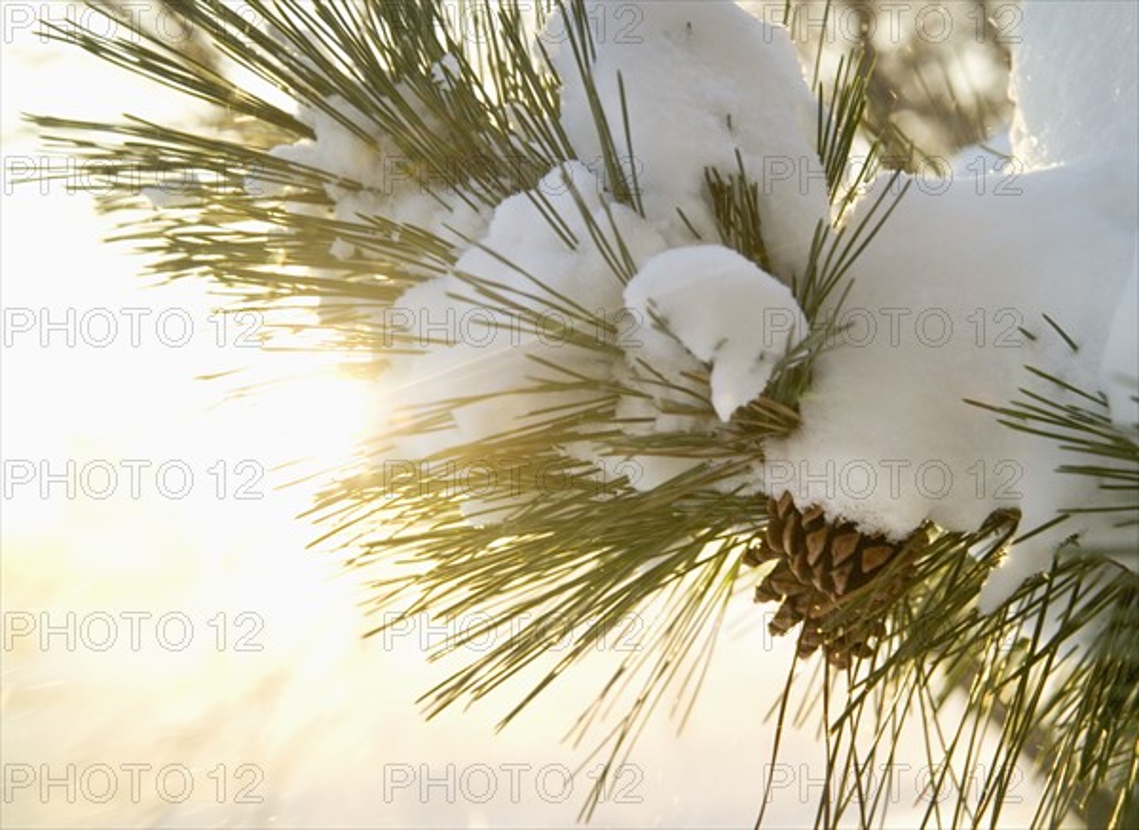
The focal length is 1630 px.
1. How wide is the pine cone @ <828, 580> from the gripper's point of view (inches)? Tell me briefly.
To grasp the pine cone @ <828, 580>, the gripper must open about 2.0 in.
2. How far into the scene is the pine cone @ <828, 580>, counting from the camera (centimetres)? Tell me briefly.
From the viewpoint of this photo, the pine cone @ <828, 580> is 55.0 cm away.
